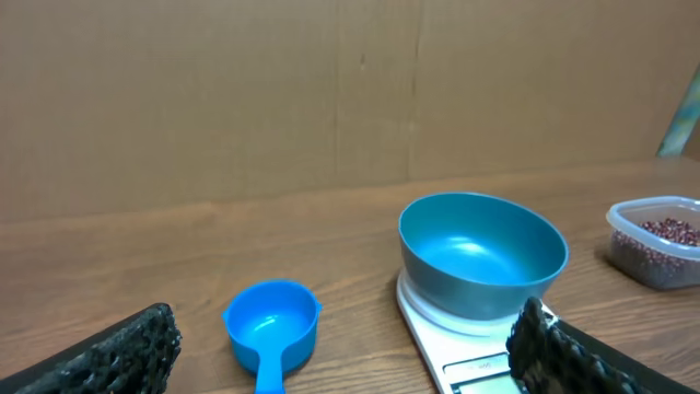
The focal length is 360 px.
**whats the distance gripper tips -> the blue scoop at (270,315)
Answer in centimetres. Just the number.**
31.2

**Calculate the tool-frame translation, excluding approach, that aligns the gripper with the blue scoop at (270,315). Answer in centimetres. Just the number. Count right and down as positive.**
(-8.6, 20.9)

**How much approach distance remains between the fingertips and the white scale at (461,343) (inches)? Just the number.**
6.9

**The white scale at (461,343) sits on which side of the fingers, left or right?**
right

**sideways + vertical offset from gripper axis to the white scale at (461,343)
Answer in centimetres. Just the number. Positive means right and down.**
(10.6, 20.4)

